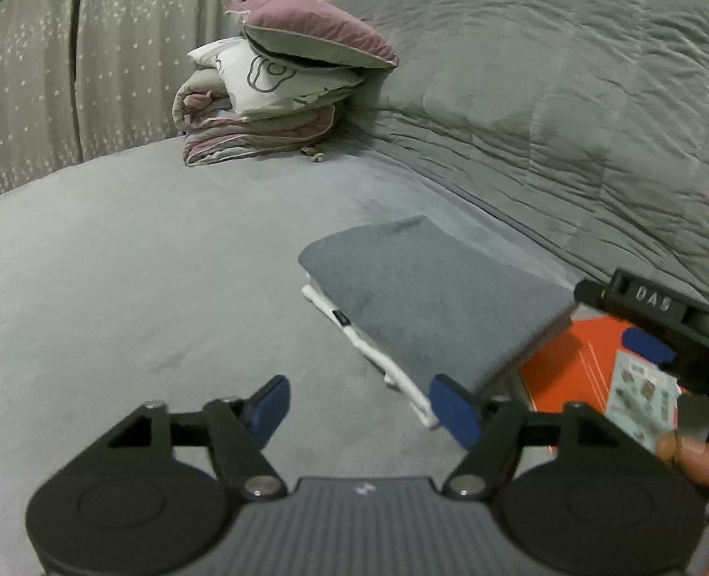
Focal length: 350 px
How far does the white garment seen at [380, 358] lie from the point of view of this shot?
~298 mm

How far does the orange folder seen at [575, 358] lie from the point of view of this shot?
~320 mm

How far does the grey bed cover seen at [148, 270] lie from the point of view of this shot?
~442 mm

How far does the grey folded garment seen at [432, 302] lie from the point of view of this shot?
~300 mm

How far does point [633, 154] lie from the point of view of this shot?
~348 mm

